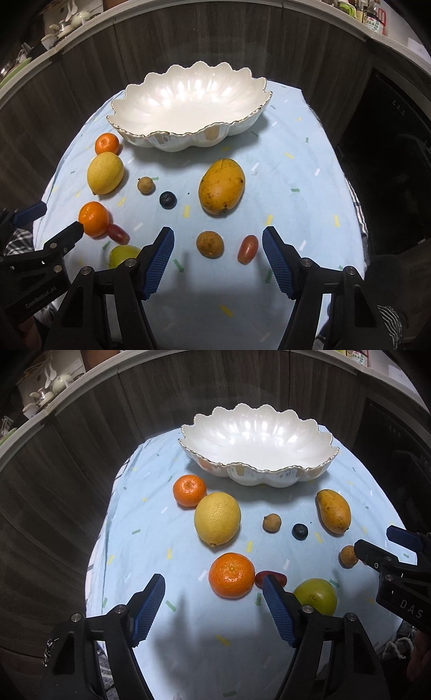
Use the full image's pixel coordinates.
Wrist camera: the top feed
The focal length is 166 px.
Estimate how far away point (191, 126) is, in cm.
27.4
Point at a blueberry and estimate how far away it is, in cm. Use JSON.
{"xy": [168, 200], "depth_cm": 19.1}
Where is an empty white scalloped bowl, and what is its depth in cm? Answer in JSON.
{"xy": [188, 107], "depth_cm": 31.2}
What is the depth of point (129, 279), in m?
0.06
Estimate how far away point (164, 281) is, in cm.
14.7
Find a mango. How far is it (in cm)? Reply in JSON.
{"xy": [221, 185], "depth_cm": 17.3}
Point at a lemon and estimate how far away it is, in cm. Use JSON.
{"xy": [105, 172], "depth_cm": 18.1}
